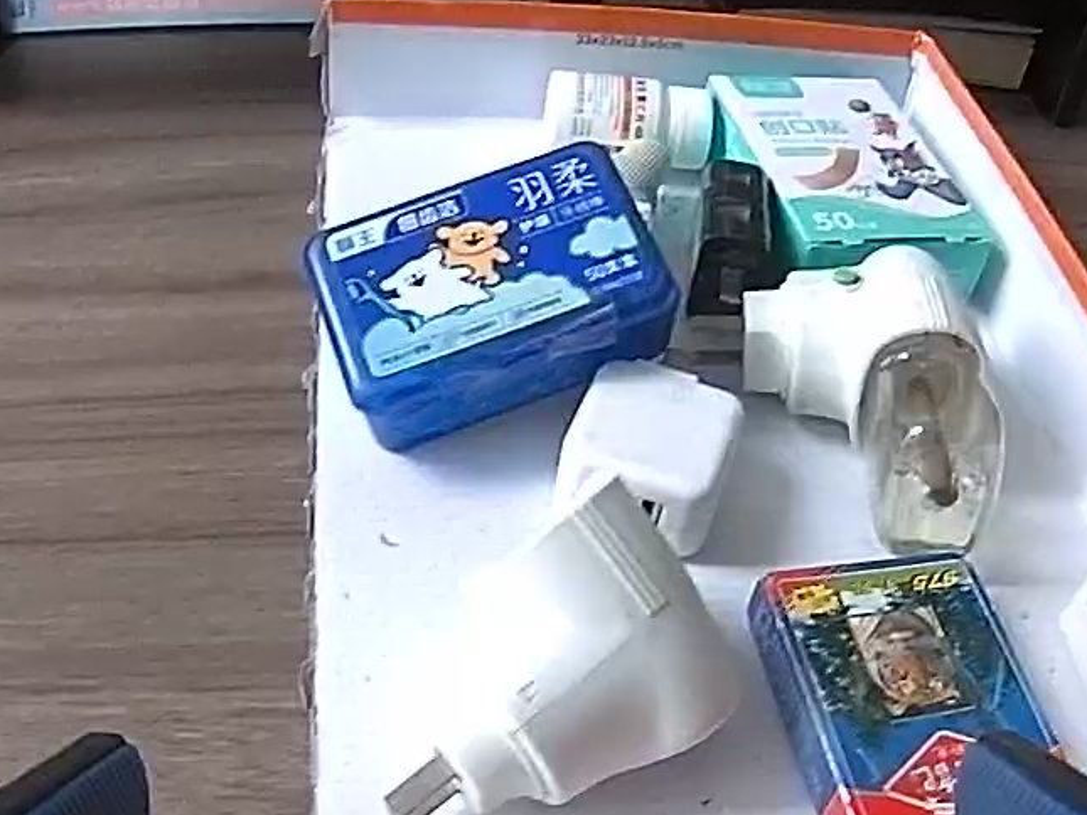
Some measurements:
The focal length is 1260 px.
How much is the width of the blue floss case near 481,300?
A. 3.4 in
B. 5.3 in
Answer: A.
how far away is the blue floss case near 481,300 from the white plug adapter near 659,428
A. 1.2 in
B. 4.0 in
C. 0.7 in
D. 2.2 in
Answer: D.
